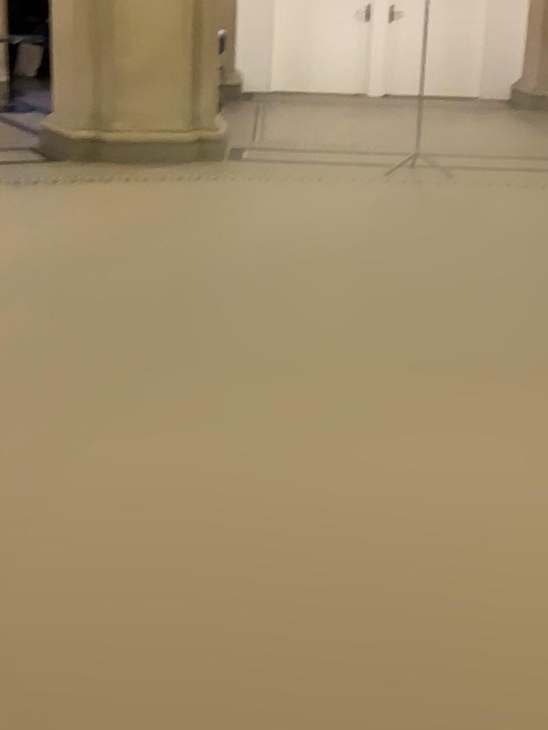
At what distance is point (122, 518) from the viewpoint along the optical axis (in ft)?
9.59

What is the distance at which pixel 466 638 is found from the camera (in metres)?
2.47

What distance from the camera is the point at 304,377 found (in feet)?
12.9

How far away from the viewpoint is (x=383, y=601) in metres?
2.60

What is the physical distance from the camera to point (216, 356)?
13.4 feet

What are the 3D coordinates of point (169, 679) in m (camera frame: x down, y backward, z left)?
(0.63, -2.29, 0.21)

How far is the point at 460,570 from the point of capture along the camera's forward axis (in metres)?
2.74

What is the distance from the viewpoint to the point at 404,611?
2560 mm

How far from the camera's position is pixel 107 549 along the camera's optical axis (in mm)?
2768

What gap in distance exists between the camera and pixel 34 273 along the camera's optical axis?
4.96 metres
